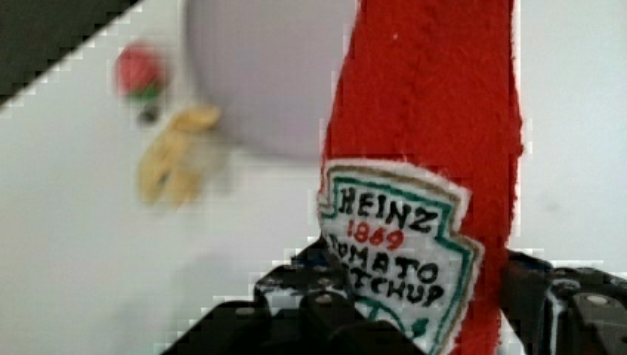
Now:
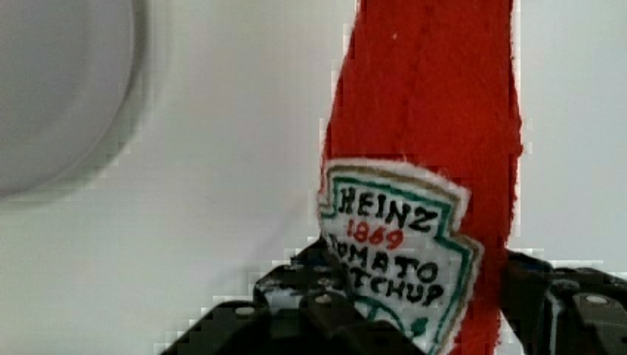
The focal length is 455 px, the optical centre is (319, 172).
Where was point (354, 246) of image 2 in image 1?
moved
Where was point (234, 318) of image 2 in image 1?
on the gripper
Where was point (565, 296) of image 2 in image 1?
on the gripper
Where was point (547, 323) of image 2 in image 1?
on the gripper
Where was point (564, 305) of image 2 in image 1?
on the gripper
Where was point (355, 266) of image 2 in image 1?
moved
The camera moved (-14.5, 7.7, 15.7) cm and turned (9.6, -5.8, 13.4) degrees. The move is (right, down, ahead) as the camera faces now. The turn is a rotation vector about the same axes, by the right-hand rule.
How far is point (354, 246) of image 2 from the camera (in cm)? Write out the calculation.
In image 1: it moved, so can't triangulate
Depth by eye ≈ 13.9 cm
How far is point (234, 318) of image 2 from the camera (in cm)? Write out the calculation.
In image 1: it moves with the camera, so can't triangulate
Depth by eye ≈ 10.1 cm
